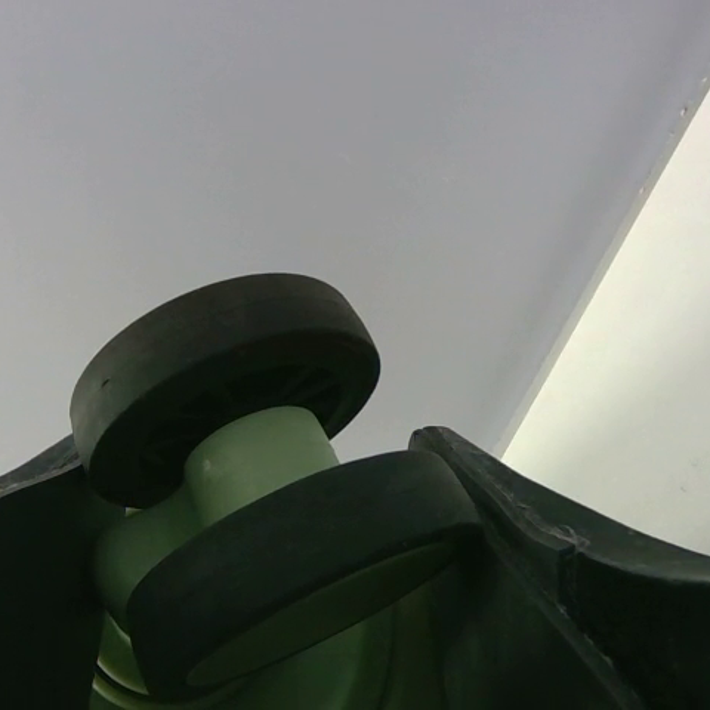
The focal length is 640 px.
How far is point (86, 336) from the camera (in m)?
0.469
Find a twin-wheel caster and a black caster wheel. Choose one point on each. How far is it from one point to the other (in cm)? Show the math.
Twin-wheel caster: pixel (272, 540), depth ~ 7.9 cm
Black caster wheel: pixel (255, 343), depth ~ 9.2 cm
Offset across the image ~ 2.4 cm
Depth offset = 9.2 - 7.9 = 1.3 cm
Straight-line distance = sqrt(offset across the image**2 + depth offset**2) = sqrt(2.4**2 + 1.3**2) = 2.7 cm
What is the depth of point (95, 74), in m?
0.359
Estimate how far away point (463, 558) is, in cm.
10.0
